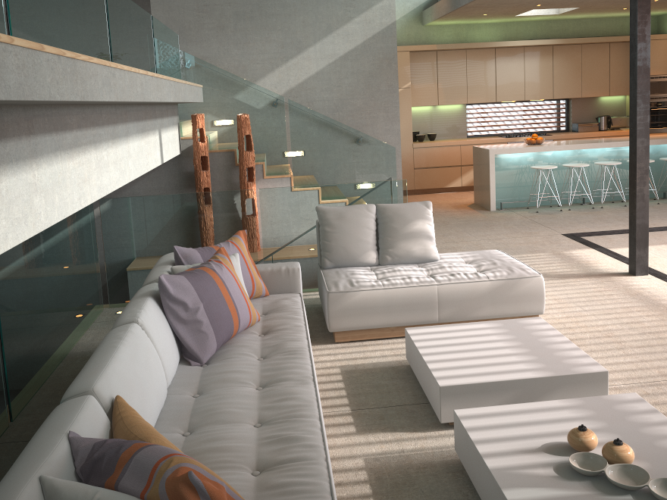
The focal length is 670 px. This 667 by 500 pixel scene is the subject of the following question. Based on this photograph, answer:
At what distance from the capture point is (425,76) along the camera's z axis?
1145 centimetres

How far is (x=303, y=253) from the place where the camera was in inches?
239

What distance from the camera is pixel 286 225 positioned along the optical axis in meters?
6.00

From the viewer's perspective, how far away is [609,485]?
2.58 metres

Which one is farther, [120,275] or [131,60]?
[120,275]

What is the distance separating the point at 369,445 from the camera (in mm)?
3459

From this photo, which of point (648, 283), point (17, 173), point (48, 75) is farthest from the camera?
point (648, 283)

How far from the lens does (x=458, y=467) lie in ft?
10.6

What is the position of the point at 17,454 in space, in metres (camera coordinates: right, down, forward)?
(-1.63, 1.05, 3.58)

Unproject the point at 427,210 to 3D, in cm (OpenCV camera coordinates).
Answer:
(77, -32, 542)

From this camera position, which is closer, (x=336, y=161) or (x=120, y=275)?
(x=120, y=275)

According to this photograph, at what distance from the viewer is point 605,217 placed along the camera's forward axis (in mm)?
8848

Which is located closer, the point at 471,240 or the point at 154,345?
the point at 154,345

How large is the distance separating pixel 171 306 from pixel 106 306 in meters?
2.77

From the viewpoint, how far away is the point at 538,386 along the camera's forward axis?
3.54 meters

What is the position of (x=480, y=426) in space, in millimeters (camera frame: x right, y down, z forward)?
(656, 783, 3064)

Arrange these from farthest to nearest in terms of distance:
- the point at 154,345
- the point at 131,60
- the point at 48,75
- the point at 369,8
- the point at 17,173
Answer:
the point at 369,8
the point at 131,60
the point at 154,345
the point at 17,173
the point at 48,75

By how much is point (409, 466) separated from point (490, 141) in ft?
29.9

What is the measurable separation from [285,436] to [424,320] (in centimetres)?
228

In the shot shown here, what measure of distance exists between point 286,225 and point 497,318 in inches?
81.5

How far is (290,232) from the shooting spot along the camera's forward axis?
19.7ft

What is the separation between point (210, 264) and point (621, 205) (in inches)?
297

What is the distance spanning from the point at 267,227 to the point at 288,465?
3608mm
